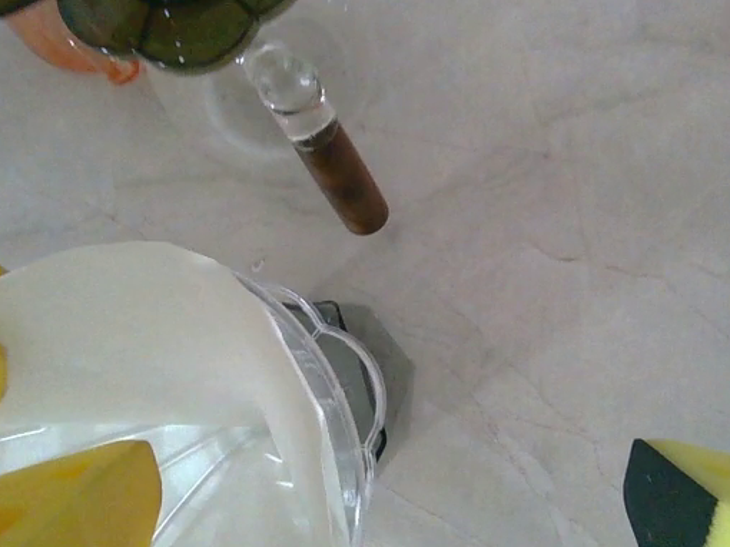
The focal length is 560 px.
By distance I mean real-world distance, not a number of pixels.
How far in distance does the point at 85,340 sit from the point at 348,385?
0.086 meters

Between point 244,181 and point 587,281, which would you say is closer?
point 587,281

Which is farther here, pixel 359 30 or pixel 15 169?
pixel 15 169

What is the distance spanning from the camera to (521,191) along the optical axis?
11.15 inches

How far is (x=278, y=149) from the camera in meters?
0.304

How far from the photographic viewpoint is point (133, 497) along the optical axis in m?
0.088

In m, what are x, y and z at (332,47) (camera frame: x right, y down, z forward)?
(-0.017, -0.123, 0.304)

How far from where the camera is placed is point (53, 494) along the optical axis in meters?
0.074

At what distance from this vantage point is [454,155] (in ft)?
0.951

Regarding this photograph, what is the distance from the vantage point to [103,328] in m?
0.133

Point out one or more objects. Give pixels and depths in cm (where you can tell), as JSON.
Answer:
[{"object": "glass-and-wood handle", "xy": [327, 153]}, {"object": "filter", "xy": [119, 327], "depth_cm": 13.4}]

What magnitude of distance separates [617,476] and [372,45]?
25.2cm

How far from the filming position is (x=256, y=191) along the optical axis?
0.304 meters

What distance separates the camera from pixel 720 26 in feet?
0.899

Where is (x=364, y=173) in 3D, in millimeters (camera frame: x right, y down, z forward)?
(0, -42, 234)

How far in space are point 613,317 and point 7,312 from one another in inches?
9.81

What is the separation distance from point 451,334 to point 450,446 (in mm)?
55

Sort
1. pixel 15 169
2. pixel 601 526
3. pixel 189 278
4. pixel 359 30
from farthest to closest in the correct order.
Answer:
pixel 15 169
pixel 359 30
pixel 601 526
pixel 189 278
